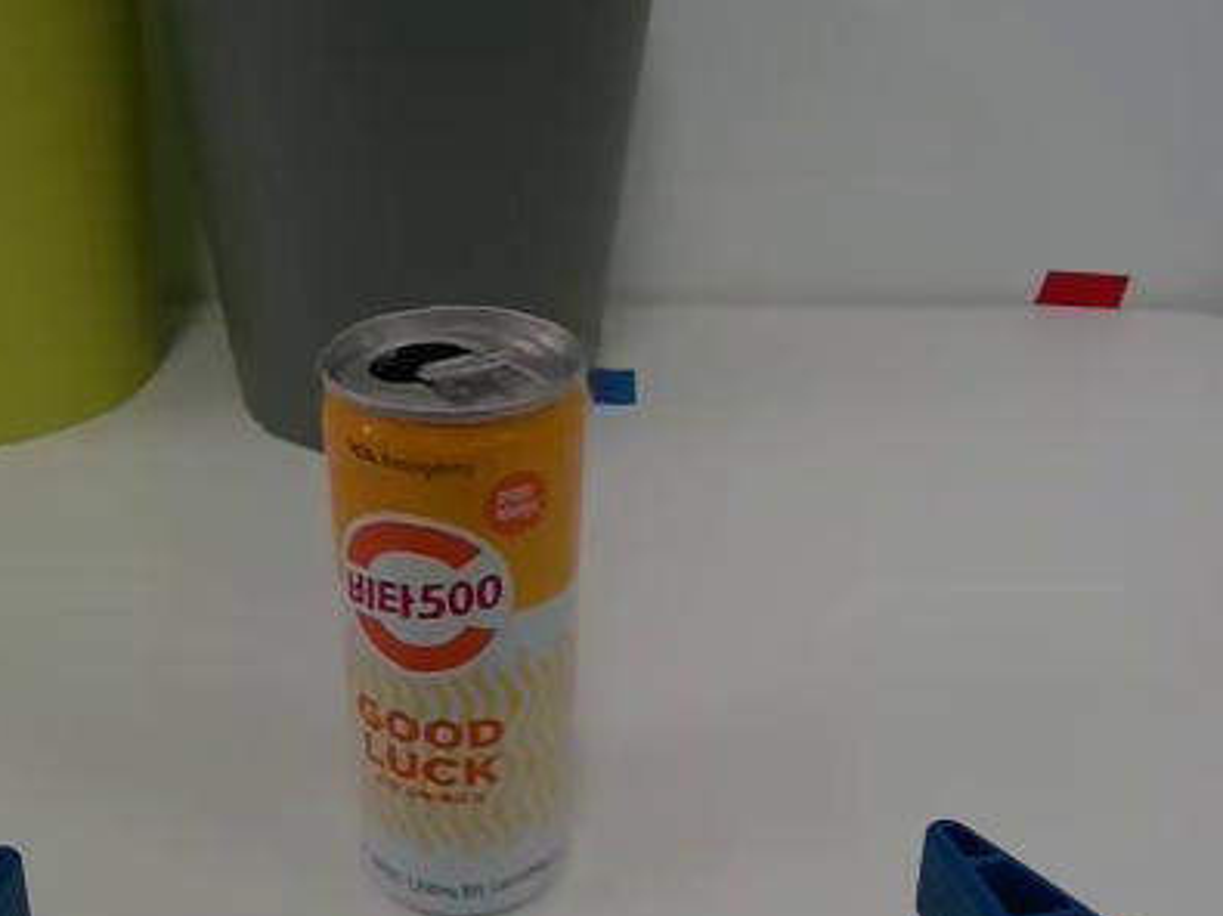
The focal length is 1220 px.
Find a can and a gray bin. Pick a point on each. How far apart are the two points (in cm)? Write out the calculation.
Can: pixel (450, 611), depth ~ 23.7 cm
Gray bin: pixel (400, 100), depth ~ 40.4 cm
Offset in the image plane ~ 15.9 cm
Depth offset = 40.4 - 23.7 = 16.7 cm
Straight-line distance = sqrt(offset in the image plane**2 + depth offset**2) = sqrt(15.9**2 + 16.7**2) = 23.1 cm
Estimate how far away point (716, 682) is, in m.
0.362
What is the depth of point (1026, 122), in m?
0.579
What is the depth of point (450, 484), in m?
0.223
